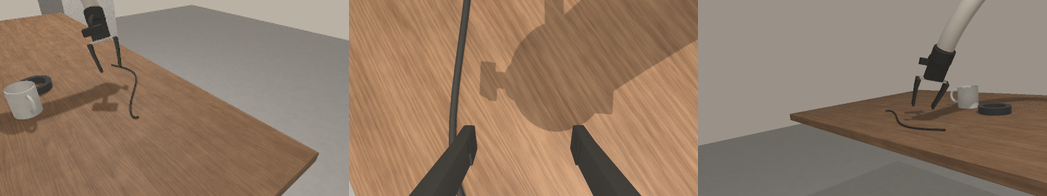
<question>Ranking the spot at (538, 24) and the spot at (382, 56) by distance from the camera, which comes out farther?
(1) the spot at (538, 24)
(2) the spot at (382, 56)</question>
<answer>2</answer>
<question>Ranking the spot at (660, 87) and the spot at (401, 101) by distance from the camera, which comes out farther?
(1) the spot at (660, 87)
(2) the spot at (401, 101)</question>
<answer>2</answer>
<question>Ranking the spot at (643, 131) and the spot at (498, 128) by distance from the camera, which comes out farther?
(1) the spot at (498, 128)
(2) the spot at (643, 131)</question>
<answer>1</answer>
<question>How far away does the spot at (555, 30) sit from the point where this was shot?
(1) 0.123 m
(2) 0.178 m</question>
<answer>2</answer>
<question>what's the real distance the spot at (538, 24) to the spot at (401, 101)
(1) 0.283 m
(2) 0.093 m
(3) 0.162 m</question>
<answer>3</answer>
